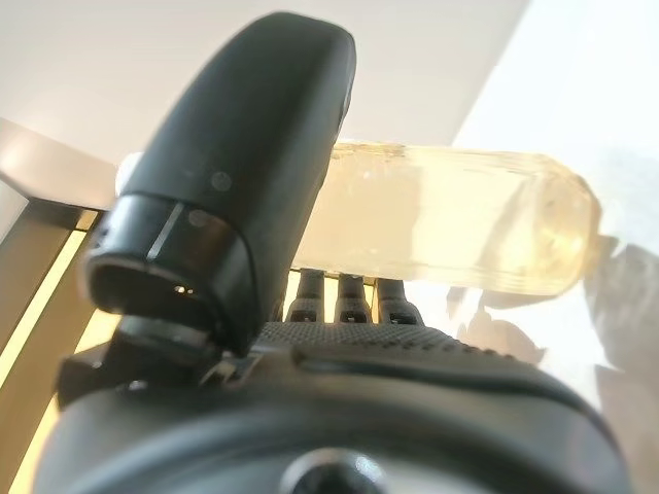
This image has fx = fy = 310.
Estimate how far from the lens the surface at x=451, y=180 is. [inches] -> 4.9 in
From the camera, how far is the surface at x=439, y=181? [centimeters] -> 12.4 cm
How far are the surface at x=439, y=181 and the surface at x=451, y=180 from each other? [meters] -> 0.005 m
